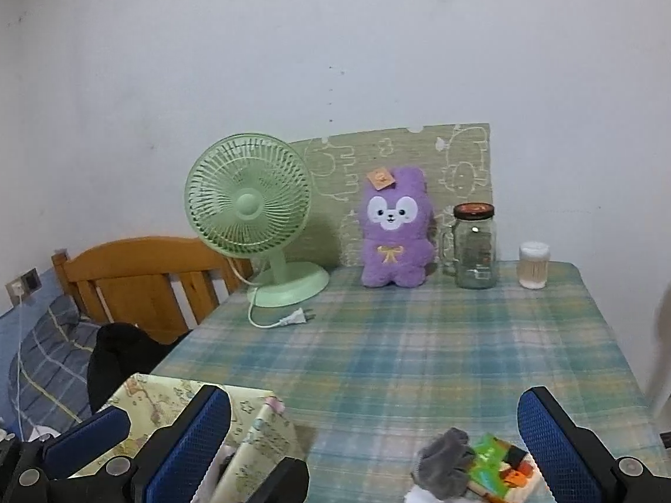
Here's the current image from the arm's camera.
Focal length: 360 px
the purple plush_width: 121 millimeters
the jar at [471, 262] range from camera: 604 millimeters
the purple plush long side: 220 millimeters
